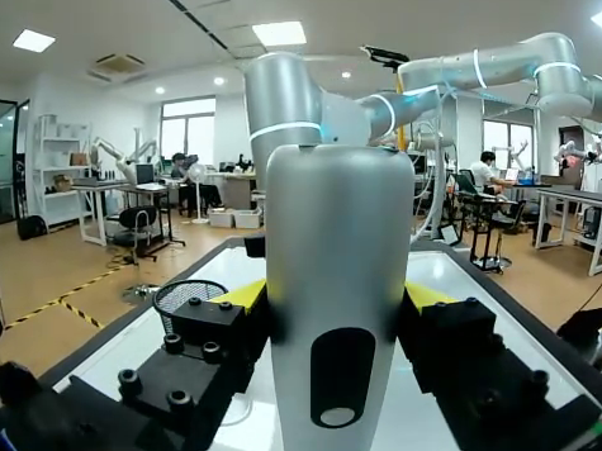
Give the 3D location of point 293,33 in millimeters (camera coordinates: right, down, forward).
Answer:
(-168, -2326, 2678)

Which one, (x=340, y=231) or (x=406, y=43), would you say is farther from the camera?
(x=406, y=43)

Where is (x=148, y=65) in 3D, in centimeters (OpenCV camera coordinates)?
(-261.5, -245.1, 329.2)

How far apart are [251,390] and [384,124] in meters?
0.441

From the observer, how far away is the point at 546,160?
12.292 ft

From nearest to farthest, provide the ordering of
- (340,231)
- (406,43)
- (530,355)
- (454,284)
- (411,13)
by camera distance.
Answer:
1. (340,231)
2. (530,355)
3. (454,284)
4. (411,13)
5. (406,43)

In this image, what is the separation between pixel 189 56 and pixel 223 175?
203.3 cm

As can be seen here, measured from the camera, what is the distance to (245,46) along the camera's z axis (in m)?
3.060

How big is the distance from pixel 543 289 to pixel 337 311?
2.485 meters

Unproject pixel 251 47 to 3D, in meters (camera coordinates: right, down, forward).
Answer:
(-0.782, -2.453, 3.130)

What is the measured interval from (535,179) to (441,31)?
2.738 meters

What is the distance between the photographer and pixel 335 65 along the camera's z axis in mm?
3596

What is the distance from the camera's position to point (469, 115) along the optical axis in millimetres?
4246

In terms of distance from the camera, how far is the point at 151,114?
5437mm

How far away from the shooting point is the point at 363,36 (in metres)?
2.701

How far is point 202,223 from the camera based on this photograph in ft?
13.840

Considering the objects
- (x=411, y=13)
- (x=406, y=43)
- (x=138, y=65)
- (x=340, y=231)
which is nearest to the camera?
(x=340, y=231)

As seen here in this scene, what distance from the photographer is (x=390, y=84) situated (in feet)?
14.276

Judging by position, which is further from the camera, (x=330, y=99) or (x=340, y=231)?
(x=330, y=99)

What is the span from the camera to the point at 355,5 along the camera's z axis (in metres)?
2.002

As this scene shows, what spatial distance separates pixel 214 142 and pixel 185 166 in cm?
90.8

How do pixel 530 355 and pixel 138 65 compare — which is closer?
pixel 530 355

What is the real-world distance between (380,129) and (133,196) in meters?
2.848
